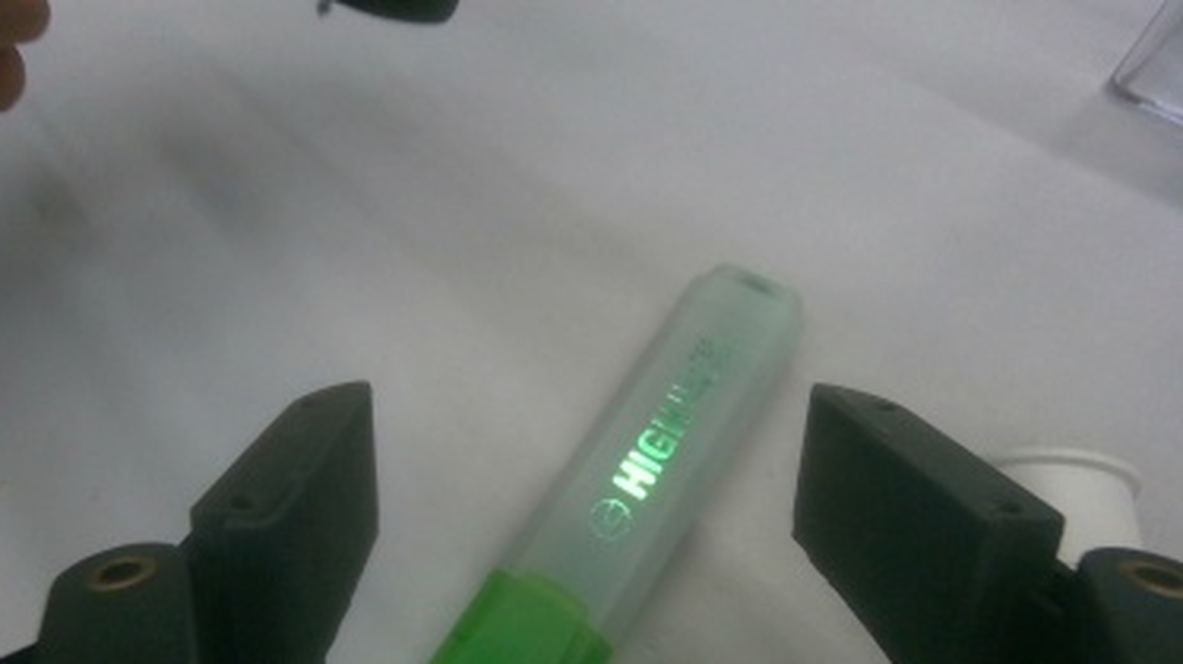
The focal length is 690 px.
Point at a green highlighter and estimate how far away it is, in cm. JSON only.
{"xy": [656, 507], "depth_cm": 11.8}
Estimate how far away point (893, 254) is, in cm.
16.1
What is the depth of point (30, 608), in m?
0.13
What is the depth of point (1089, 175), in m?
0.17
